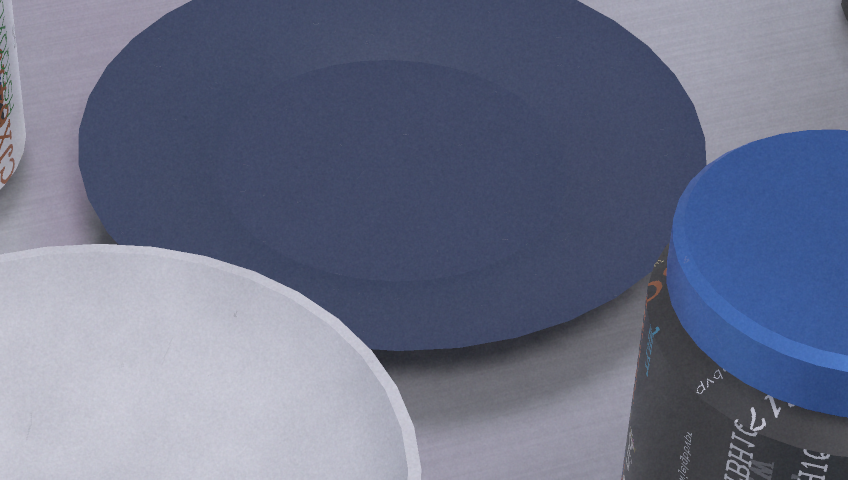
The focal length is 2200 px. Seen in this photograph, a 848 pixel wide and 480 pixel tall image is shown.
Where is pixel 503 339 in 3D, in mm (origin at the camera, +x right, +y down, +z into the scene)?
(21, 26, 568)

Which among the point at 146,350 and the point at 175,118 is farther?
the point at 175,118

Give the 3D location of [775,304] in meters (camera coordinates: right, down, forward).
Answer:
(0.063, 0.012, 0.397)

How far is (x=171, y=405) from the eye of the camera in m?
0.552

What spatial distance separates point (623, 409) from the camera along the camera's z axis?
571 mm

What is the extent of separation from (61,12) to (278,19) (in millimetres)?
72

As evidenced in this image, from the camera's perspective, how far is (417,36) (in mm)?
680

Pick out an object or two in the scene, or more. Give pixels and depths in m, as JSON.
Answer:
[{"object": "plate", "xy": [399, 157], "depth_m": 0.641}]

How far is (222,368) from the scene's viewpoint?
0.551m

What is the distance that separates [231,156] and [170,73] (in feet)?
0.117

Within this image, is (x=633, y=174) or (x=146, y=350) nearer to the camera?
(x=146, y=350)

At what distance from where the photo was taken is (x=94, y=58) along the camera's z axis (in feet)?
2.226

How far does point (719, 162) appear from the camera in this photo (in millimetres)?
427

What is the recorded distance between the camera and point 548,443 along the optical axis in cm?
56.1

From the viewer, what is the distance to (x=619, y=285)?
1.919 feet

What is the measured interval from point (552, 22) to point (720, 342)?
0.959 feet

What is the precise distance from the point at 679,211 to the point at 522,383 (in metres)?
0.167

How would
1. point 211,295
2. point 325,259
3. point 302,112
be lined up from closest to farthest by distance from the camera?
1. point 211,295
2. point 325,259
3. point 302,112
